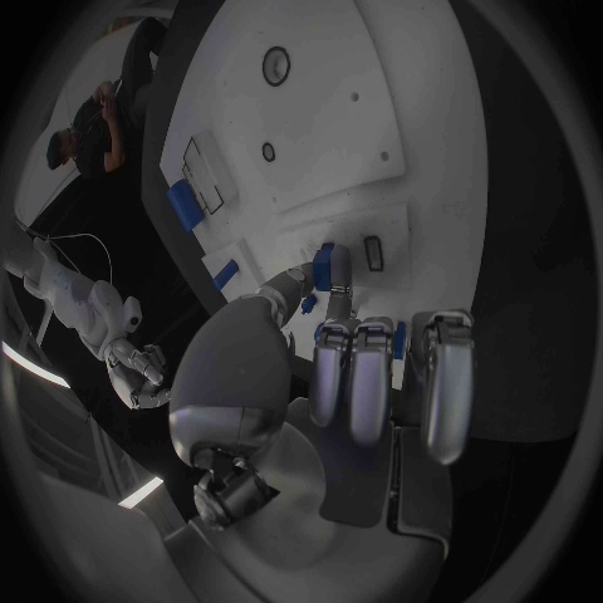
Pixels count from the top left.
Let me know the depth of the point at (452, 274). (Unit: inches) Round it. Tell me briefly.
The point at (452, 274) has a depth from the camera of 4 in.
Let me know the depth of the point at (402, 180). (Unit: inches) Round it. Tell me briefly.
The point at (402, 180) has a depth from the camera of 3 in.
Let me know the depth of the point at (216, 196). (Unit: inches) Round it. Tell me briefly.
The point at (216, 196) has a depth from the camera of 6 in.
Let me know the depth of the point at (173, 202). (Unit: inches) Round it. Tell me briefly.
The point at (173, 202) has a depth from the camera of 7 in.
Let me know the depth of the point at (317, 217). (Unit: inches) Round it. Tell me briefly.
The point at (317, 217) has a depth from the camera of 5 in.
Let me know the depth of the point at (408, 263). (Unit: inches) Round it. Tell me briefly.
The point at (408, 263) has a depth from the camera of 4 in.
